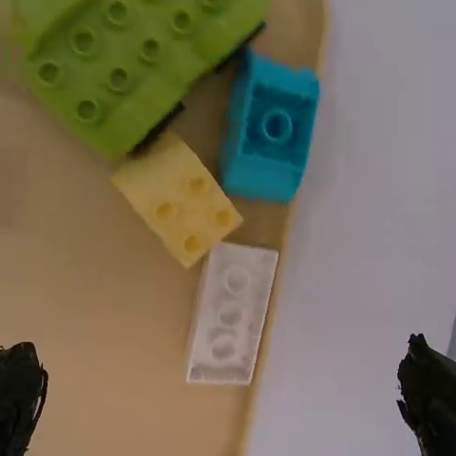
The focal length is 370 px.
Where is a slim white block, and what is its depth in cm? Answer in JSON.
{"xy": [232, 314], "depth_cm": 16.9}
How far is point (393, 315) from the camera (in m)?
0.21
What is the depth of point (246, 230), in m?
0.18
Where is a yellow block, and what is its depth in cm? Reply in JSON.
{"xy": [177, 199], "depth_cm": 14.5}
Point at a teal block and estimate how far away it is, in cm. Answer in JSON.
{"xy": [270, 129], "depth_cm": 15.5}
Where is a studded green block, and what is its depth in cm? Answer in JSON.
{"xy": [110, 71], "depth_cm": 13.0}
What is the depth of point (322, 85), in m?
0.18
